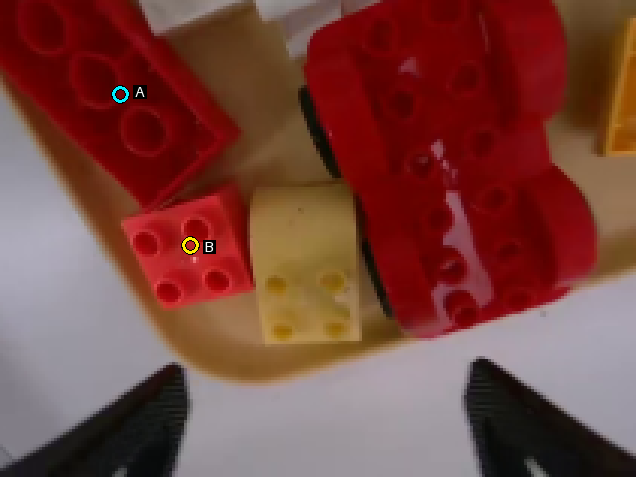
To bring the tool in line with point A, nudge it left.
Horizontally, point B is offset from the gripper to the left.
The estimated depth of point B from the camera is 5 in.
